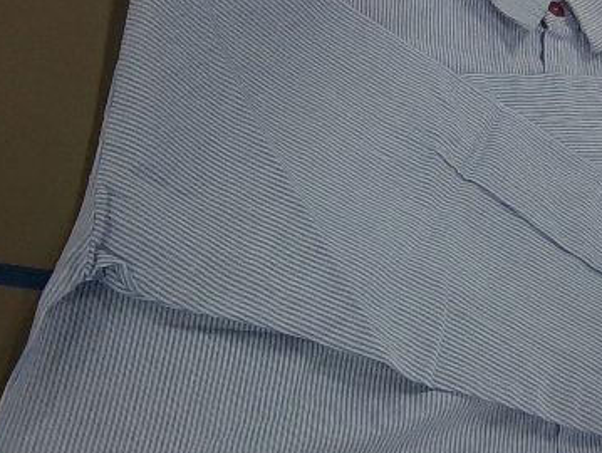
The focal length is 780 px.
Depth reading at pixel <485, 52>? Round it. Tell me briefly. Maybe 19in.
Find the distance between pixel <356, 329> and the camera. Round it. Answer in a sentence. It's roughly 15in from the lens.
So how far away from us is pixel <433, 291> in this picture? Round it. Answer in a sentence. It's roughly 16in from the lens.
